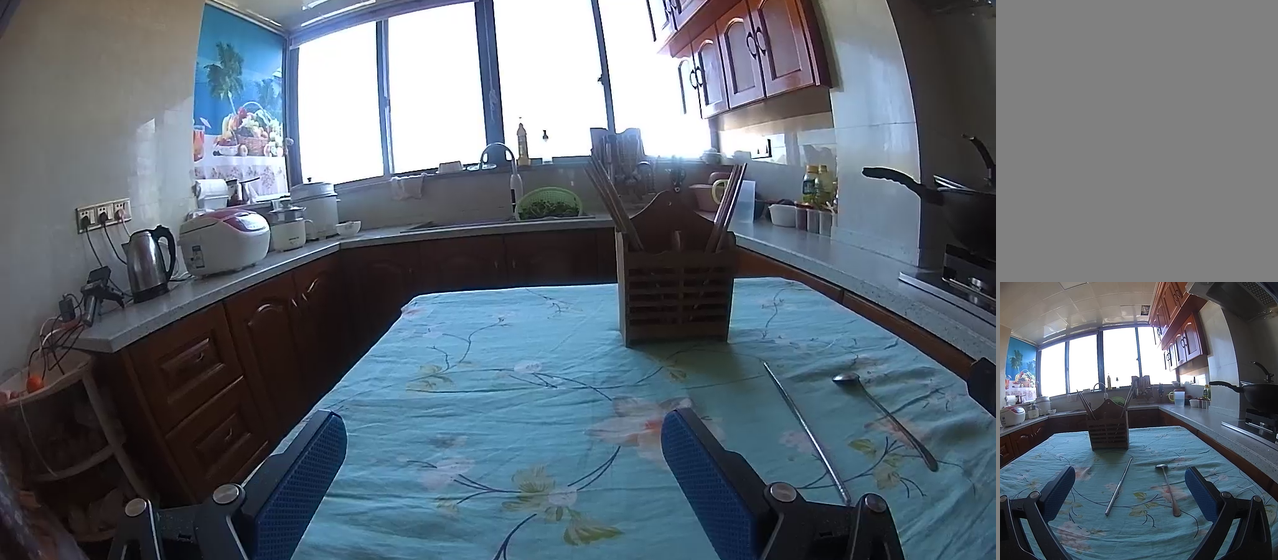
| 3D distance between the slim metal rod at pixel <1119, 486> and the long-handled spoon at pixel <1167, 487> | 0.1 m |
| more remote of the long-handled spoon at pixel <1167, 487> and the slatted wooden holder at pixel <1109, 432> | the slatted wooden holder |
| viewer distance to the spot at pixel <1182, 367> | 1.5 m |
| distance from camera to the spot at pixel <1069, 328> | 1.7 m |
| which nearer the slim metal rod at pixel <1119, 486> vs the spot at pixel <1130, 353> | the slim metal rod at pixel <1119, 486> |
| deeper object, the spot at pixel <1091, 516> vs the spot at pixel <1055, 380> | the spot at pixel <1055, 380> |
| the spot at pixel <1161, 397> observed depth | 1.9 m |
| range to the spot at pixel <1057, 371> | 2.0 m |
